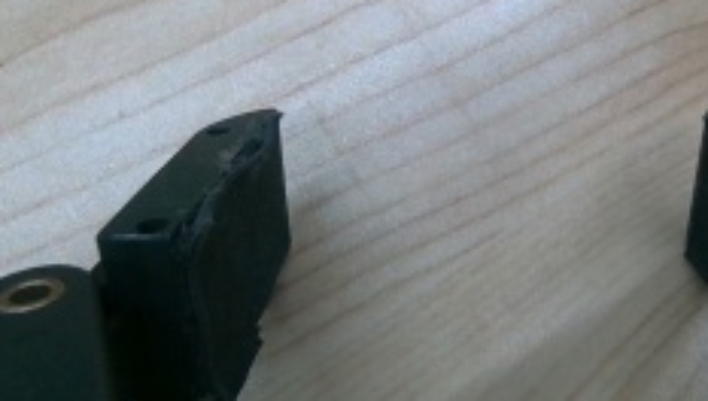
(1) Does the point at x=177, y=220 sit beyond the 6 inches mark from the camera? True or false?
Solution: false
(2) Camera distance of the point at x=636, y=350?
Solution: approx. 3.8 inches
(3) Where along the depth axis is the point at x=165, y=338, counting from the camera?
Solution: approx. 2.7 inches
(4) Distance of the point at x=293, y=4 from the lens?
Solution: approx. 4.7 inches
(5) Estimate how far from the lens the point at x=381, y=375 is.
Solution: approx. 3.9 inches
